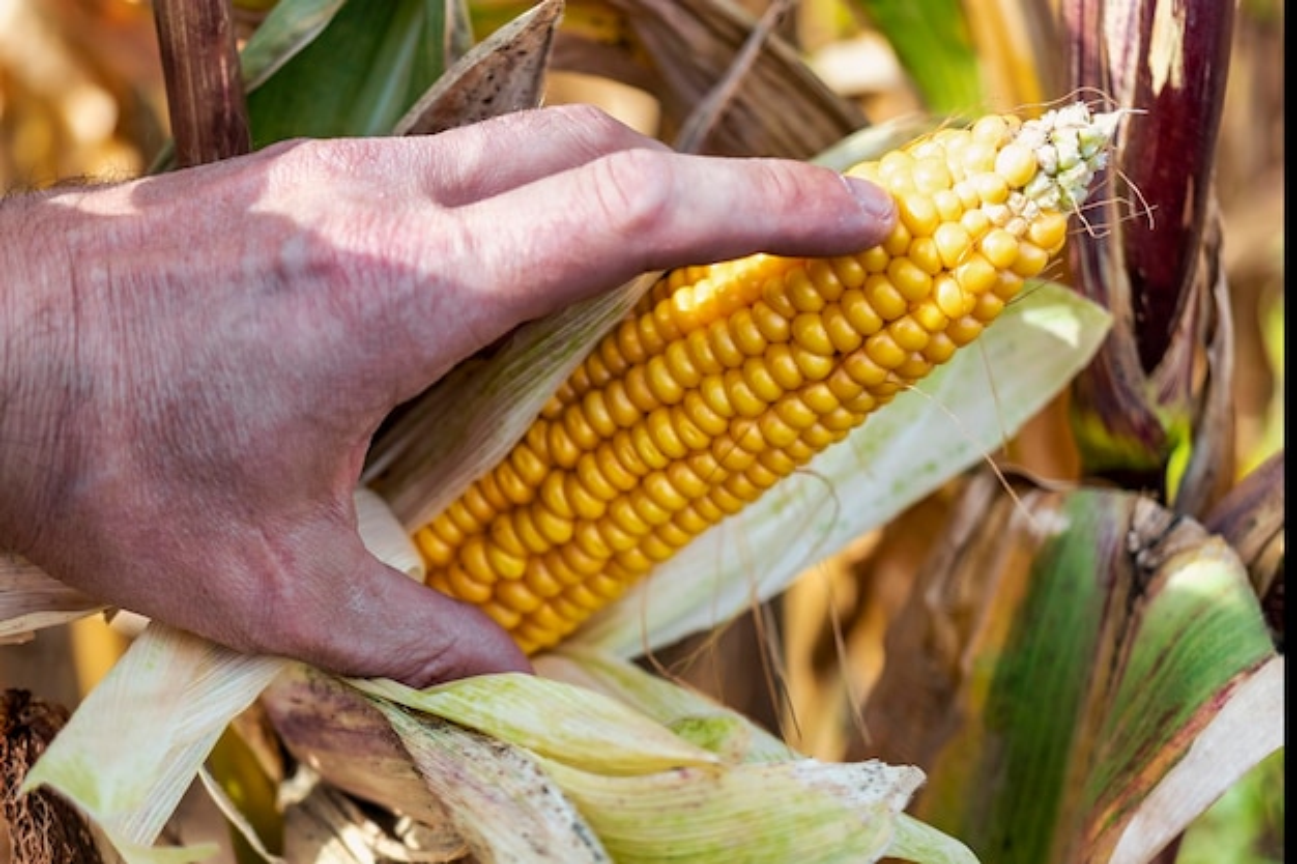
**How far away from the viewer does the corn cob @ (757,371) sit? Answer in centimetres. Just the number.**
39

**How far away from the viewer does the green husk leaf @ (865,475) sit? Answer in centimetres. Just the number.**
48

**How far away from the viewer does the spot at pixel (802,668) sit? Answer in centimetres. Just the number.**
64

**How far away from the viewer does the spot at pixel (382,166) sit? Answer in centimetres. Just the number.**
36

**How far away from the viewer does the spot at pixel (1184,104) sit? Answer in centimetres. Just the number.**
43

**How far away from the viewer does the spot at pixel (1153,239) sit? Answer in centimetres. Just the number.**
44

